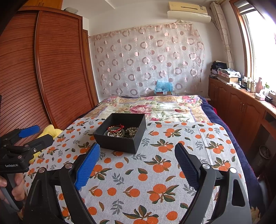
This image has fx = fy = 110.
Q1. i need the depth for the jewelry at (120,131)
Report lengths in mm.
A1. 341 millimetres

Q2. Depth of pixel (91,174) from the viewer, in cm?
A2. 22.6 centimetres

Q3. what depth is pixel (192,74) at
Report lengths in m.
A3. 1.753 metres

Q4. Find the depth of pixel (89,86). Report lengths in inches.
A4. 51.7 inches

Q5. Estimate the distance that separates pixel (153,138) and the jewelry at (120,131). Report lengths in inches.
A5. 4.3 inches

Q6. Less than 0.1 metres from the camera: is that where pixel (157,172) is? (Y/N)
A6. N

